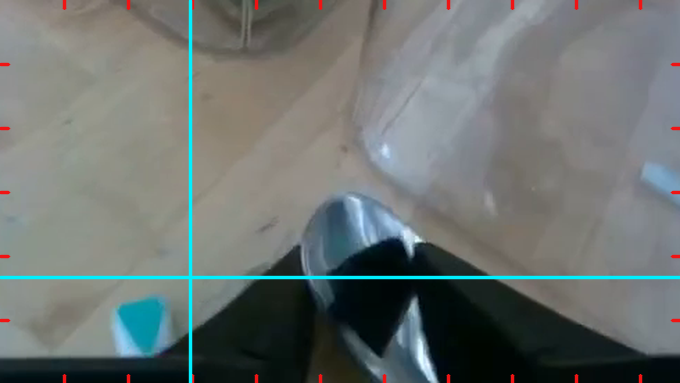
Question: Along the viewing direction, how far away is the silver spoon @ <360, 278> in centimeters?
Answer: It's roughly 10.1 centimeters from the lens.

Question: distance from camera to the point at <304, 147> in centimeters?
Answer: About 12.3 centimeters.

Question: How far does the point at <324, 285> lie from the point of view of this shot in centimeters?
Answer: About 9.8 centimeters from the camera.

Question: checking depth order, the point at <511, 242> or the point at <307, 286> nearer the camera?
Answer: The point at <307, 286> is closer.

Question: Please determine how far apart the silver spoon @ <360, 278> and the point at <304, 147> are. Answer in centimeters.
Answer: I'd say 4.1 centimeters.

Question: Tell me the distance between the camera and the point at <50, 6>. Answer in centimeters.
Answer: 12.5 centimeters.

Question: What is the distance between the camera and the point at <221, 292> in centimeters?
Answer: I'd estimate 10.2 centimeters.

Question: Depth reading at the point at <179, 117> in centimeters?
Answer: Roughly 11.9 centimeters.

